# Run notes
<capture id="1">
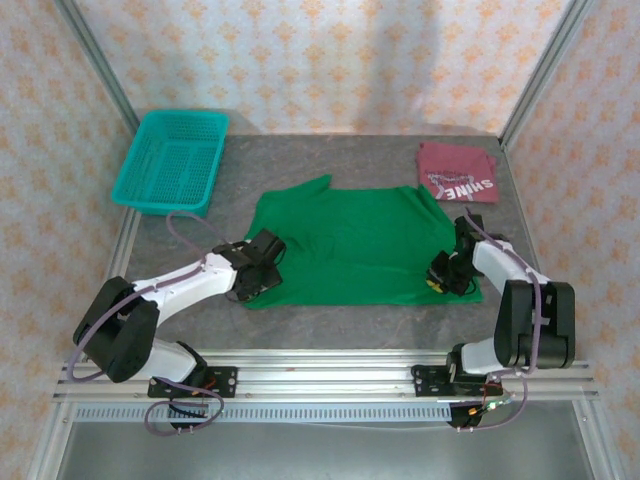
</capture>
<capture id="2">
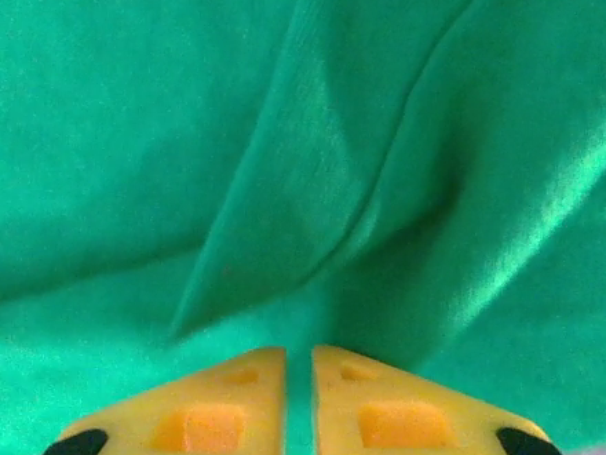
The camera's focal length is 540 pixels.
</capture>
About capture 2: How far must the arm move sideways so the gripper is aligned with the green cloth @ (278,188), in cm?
Left by 0.3 cm

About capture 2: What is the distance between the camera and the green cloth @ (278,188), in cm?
8.9 cm

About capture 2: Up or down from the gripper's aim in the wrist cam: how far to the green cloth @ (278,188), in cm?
Up by 3.0 cm

